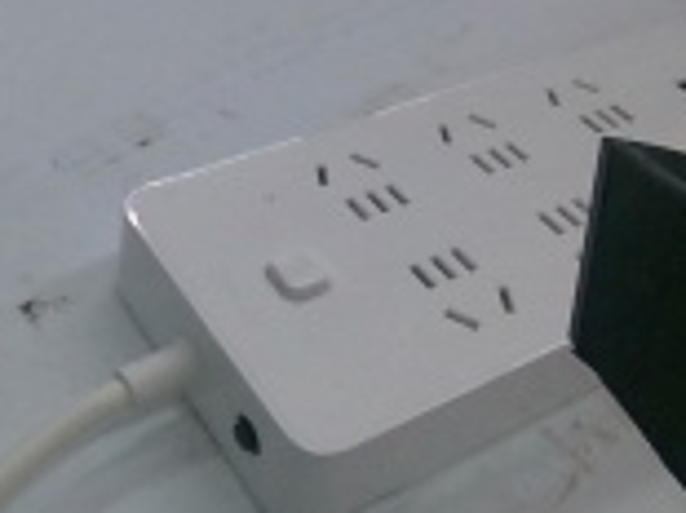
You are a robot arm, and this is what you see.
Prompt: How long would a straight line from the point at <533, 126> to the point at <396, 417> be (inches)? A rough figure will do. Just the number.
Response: 5

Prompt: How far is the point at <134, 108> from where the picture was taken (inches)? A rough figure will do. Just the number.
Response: 12

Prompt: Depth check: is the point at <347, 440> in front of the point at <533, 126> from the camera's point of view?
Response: yes

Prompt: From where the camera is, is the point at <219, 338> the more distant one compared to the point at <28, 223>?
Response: no

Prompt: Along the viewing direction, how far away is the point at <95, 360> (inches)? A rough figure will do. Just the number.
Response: 9

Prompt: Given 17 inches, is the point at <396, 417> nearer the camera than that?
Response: yes

